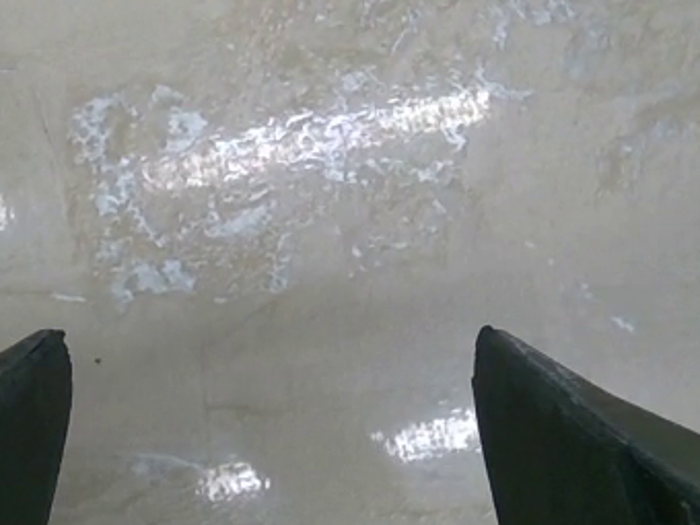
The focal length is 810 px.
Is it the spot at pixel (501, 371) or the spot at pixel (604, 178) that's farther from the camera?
The spot at pixel (604, 178)

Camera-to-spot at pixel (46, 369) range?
12.9 centimetres

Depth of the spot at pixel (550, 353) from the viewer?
29.7 centimetres

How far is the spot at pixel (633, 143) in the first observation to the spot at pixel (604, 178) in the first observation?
1.6 centimetres

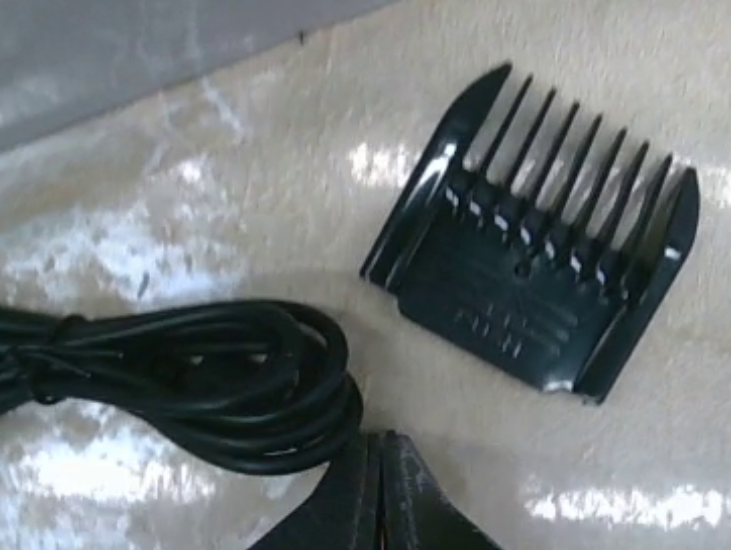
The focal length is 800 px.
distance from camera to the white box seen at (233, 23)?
13.1 centimetres

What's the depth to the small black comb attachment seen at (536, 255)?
13.8 centimetres

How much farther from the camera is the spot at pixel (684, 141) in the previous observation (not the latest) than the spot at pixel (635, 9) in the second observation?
15.4 centimetres

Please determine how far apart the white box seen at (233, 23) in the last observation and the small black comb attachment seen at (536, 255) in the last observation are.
6.2 centimetres

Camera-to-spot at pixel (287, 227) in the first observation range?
28.7 centimetres

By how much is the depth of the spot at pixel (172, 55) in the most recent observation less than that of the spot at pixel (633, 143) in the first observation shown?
16.3 centimetres

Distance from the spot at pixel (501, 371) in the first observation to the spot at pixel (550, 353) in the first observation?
17.1 centimetres

